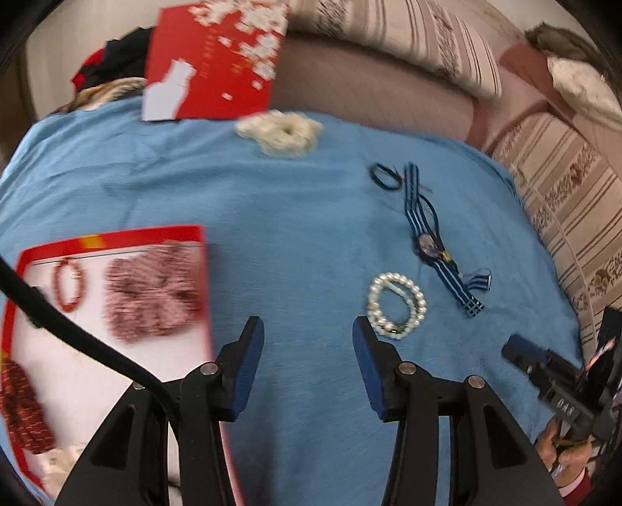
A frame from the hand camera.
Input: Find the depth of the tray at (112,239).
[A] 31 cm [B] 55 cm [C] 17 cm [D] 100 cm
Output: C
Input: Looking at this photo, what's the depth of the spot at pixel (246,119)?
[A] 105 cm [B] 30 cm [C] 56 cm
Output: B
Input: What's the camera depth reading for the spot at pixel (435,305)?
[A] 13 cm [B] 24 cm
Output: B
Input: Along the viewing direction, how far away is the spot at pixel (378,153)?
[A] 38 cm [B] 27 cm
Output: A
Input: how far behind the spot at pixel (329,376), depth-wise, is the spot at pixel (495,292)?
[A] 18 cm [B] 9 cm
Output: B
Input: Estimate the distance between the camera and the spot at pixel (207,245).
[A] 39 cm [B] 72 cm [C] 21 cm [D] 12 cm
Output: C
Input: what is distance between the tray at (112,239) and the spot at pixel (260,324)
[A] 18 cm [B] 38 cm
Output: A
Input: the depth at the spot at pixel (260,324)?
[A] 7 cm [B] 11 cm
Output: B
